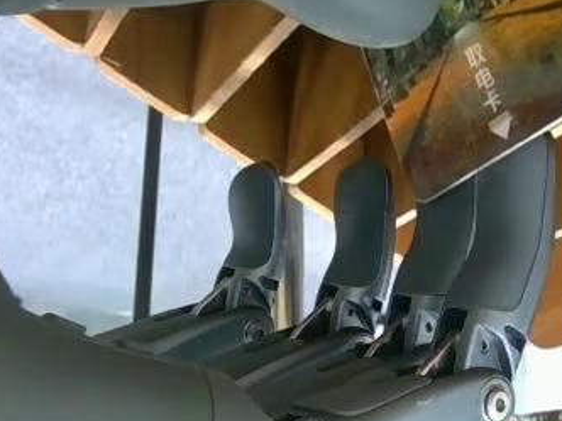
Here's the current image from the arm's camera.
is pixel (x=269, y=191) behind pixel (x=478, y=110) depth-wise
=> yes
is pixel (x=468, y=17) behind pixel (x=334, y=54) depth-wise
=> no
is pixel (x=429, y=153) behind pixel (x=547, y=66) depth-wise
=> yes
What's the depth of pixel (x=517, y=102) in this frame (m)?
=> 0.108 m
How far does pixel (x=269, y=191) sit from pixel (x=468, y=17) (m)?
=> 0.069 m
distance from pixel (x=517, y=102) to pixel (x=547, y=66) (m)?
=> 0.008 m
